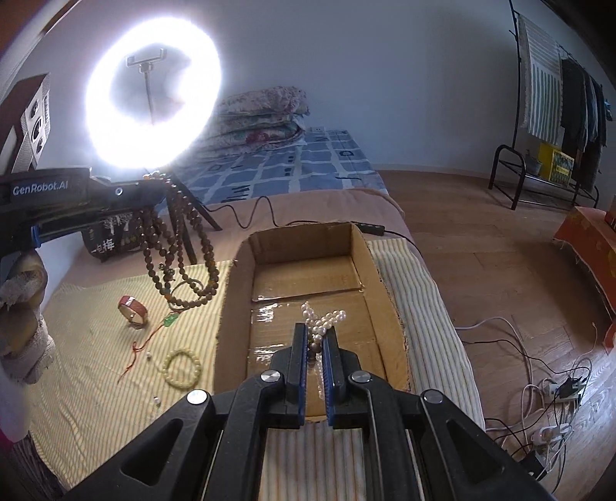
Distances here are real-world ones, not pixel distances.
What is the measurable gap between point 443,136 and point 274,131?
1.24 metres

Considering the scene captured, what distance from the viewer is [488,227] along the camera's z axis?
97.3 cm

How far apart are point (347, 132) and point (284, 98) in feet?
1.81

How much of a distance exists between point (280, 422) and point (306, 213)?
47.8cm

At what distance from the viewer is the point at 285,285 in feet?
1.12

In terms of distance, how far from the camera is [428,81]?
1.08 m

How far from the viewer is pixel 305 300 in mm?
320

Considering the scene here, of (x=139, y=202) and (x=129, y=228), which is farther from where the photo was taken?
(x=129, y=228)

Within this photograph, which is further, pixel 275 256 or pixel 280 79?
pixel 280 79

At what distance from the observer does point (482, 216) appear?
41.45 inches

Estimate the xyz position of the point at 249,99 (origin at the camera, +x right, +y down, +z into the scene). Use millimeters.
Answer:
(-281, -779, 870)

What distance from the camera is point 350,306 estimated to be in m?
0.31

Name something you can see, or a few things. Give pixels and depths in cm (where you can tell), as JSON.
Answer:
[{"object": "striped yellow bedcover", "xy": [96, 405]}, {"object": "open brown cardboard box", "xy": [385, 308], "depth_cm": 24.5}, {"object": "white pearl strand", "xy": [323, 318]}]

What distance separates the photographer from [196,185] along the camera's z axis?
31.01 inches

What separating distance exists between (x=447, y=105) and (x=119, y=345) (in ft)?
6.64

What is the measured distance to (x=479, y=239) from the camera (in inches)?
35.62

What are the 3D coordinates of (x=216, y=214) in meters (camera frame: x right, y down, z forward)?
(-0.237, -0.135, 0.562)

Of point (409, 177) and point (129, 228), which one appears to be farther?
point (409, 177)
